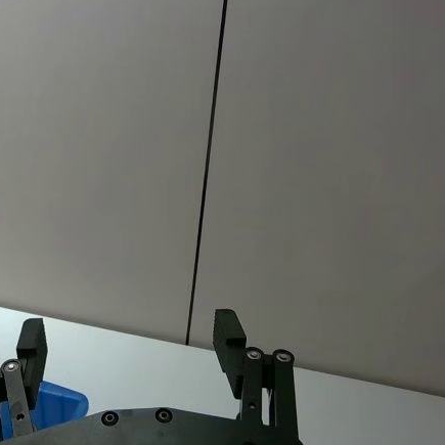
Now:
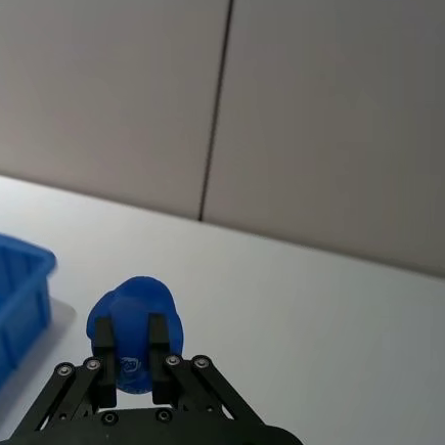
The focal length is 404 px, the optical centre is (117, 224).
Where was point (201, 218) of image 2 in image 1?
[187, 342]
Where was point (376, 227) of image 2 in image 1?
[330, 346]
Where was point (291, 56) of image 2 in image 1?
[252, 223]
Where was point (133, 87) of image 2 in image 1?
[129, 239]
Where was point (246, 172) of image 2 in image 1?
[224, 304]
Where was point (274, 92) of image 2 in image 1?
[242, 247]
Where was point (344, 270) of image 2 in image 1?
[311, 384]
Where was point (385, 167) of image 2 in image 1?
[329, 301]
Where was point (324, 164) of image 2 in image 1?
[285, 298]
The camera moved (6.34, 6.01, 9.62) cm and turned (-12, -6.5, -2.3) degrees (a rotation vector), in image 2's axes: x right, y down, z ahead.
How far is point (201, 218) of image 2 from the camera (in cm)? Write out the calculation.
Same point in image 1: (187, 342)
Lens distortion: small
Corrected for the turn = (187, 342) rotated by (12, 6.5, 2.3) degrees = (229, 260)
Parallax in y = 260 - 218 = 42 px
Pixels from centre = 260 - 224 = 36 px
Depth = (focal length · move down - pixels from centre · move ahead) / parallax = (404 · 6.01 - 36 · 9.62) / 42 = (2428.04 - 346.32) / 42 = 2081.72 / 42 = 49.6 cm
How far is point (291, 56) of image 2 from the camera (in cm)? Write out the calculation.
Same point in image 1: (252, 223)
Lens distortion: small
Corrected for the turn = (252, 223) rotated by (12, 6.5, 2.3) degrees = (311, 142)
Parallax in y = 142 - 56 = 86 px
Pixels from centre = 142 - 224 = -82 px
Depth = (focal length · move down - pixels from centre · move ahead) / parallax = (404 · 6.01 - (-82) · 9.62) / 86 = (2428.04 - (-788.84)) / 86 = 3216.88 / 86 = 37.4 cm
